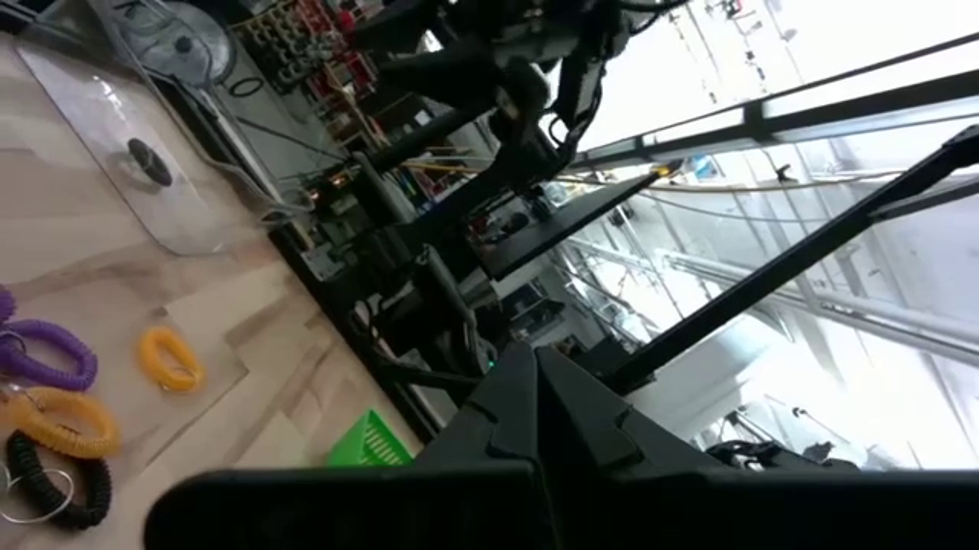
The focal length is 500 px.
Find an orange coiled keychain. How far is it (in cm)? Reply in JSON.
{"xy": [161, 338], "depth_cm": 33.7}
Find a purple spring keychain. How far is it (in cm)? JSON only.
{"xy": [32, 329], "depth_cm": 25.3}
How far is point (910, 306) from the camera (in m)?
2.811
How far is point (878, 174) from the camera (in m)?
2.578
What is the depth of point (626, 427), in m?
0.069
